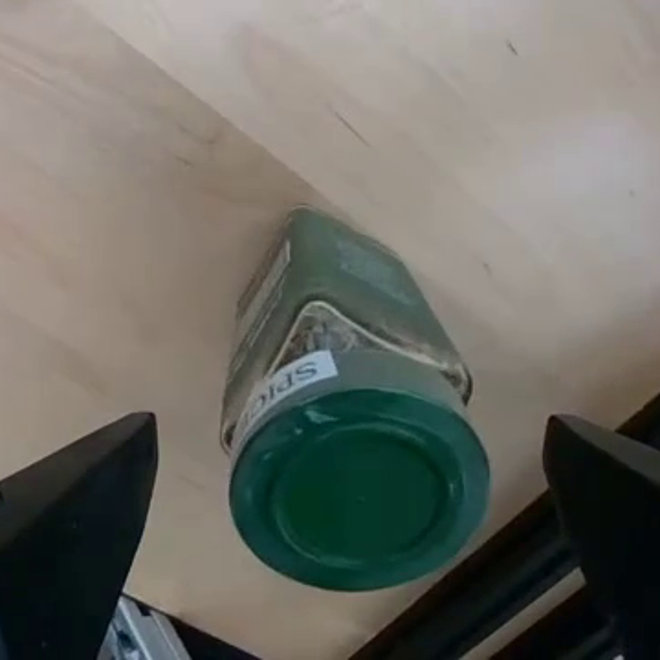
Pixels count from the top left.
What distance is the green jar at (347,413) from the robot's fingertips?
Answer: 17 millimeters.
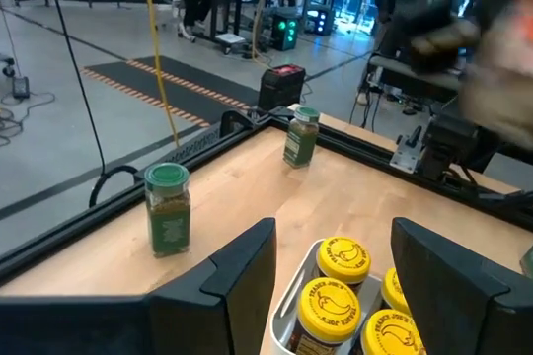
What distance is the yellow jars at (332,297) from the robot's fingertips?
Answer: 155 millimeters.
